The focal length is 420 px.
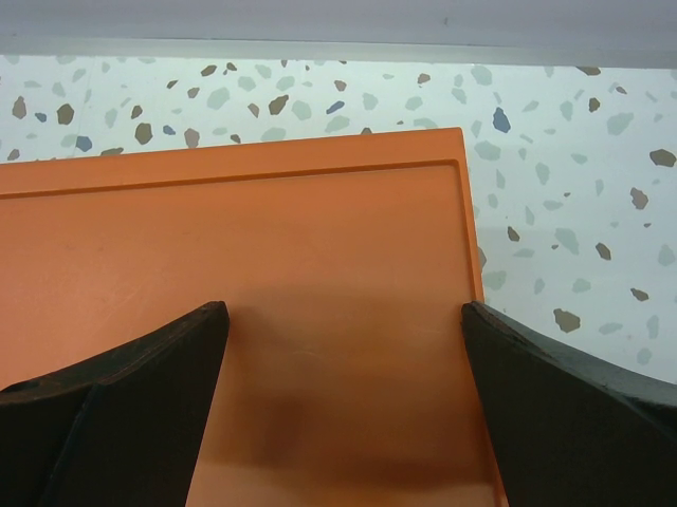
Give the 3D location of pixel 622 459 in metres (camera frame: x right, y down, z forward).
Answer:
(0.040, 0.029, 0.060)

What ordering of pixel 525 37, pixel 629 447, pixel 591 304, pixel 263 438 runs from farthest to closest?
1. pixel 525 37
2. pixel 591 304
3. pixel 263 438
4. pixel 629 447

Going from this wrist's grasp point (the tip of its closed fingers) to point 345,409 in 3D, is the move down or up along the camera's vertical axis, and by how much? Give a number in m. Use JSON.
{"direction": "down", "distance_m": 0.034}

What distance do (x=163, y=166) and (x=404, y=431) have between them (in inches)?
5.36

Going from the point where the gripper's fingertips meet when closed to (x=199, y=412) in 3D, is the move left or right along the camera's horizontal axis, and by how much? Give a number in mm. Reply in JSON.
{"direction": "left", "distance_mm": 43}

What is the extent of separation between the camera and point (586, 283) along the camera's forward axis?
0.970 feet

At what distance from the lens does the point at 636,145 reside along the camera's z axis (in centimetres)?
31.4

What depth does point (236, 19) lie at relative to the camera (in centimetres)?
34.8

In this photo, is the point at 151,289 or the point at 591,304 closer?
the point at 151,289

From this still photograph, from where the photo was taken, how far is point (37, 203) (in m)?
0.169

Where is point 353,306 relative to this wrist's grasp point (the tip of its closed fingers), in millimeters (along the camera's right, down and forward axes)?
(4, -1, 3)

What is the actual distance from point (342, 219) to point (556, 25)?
30.7 cm

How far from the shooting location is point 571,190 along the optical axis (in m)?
0.309

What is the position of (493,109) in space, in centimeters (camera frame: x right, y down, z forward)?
(11.5, -11.9, 32.5)

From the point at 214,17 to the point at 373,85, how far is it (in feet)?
0.488

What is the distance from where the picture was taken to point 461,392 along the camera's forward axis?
5.61 inches

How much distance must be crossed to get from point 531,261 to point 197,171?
239 mm

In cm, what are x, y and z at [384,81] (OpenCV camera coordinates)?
(3.0, -14.4, 33.4)

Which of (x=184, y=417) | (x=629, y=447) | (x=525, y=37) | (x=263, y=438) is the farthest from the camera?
(x=525, y=37)

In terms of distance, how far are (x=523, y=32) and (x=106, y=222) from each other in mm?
345

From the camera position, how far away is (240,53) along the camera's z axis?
13.63 inches

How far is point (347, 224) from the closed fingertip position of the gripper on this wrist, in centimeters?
3.3

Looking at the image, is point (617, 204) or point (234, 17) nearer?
point (617, 204)

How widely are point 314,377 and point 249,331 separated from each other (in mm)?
30

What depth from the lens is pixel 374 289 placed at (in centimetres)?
15.3

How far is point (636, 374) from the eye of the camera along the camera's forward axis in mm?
81
